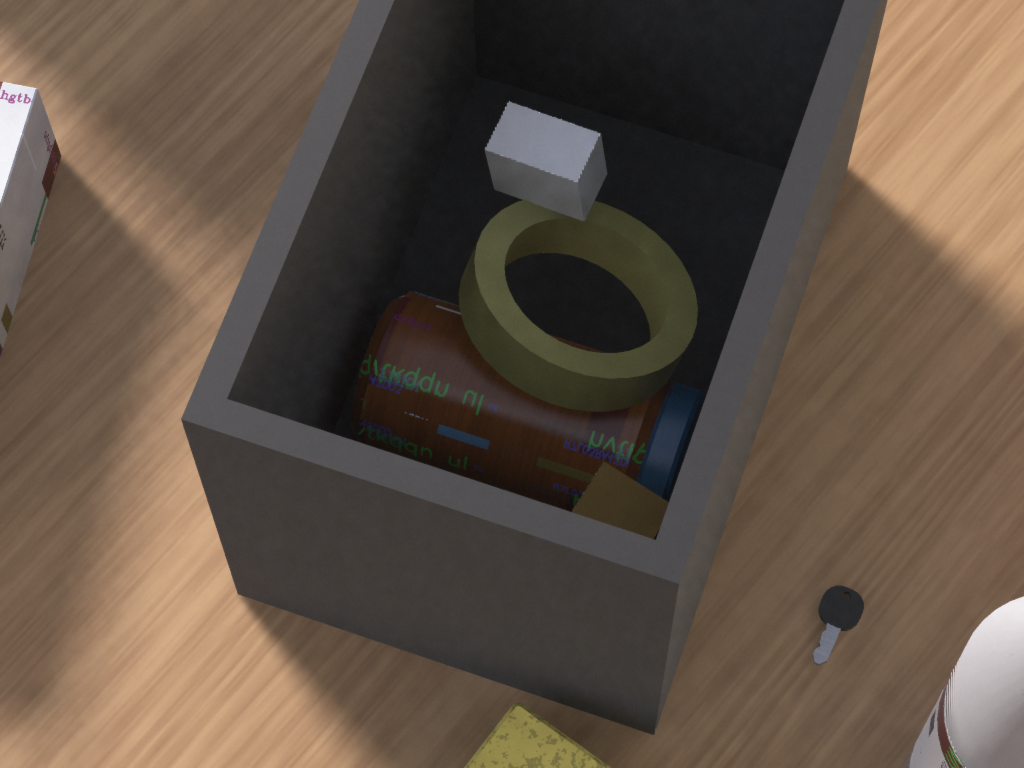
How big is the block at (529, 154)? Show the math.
Real size ≈ 5.6 cm
Opposite edges: (489, 140), (603, 181)
Apparent size = √((603 − 489)² + (181 − 140)²) = 121 px
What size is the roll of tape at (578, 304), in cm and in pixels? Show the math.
Real size ≈ 10.1 cm
Opposite edges: (476, 246), (678, 360)
Apparent size = √((678 − 476)² + (360 − 246)²) = 232 px
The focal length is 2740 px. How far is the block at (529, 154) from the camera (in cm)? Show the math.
Distance = focal length × real size ÷ apparent size = 2740 × 5.6 ÷ 121 = 126.8 cm
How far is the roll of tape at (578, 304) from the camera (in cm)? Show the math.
Distance = focal length × real size ÷ apparent size = 2740 × 10.1 ÷ 232 = 119.3 cm
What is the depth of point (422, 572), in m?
1.12
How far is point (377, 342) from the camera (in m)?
1.22
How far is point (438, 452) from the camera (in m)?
1.22
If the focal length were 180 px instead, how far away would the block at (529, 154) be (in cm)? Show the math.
Distance = focal length × real size ÷ apparent size = 180 × 5.6 ÷ 121 = 8.3 cm
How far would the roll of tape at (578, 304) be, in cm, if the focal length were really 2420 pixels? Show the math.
Distance = focal length × real size ÷ apparent size = 2420 × 10.1 ÷ 232 = 105.4 cm
